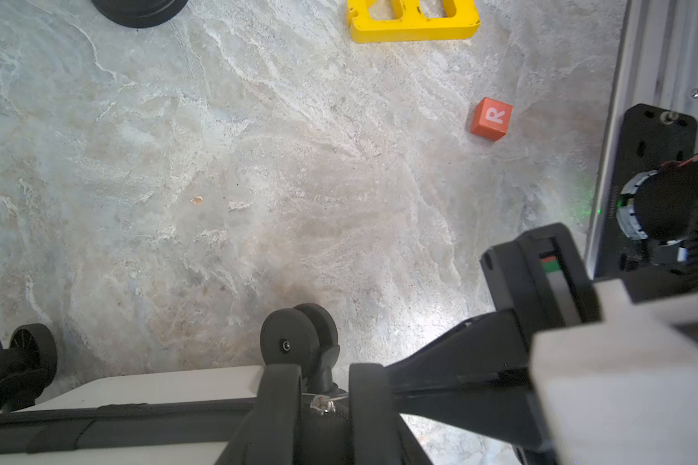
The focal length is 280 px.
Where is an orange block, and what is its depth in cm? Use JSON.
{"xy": [492, 111], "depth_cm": 28.0}
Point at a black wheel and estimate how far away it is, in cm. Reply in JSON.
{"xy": [33, 338], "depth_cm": 24.2}
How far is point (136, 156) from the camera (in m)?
0.27
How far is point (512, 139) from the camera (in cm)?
29.5
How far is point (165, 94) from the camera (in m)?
0.28
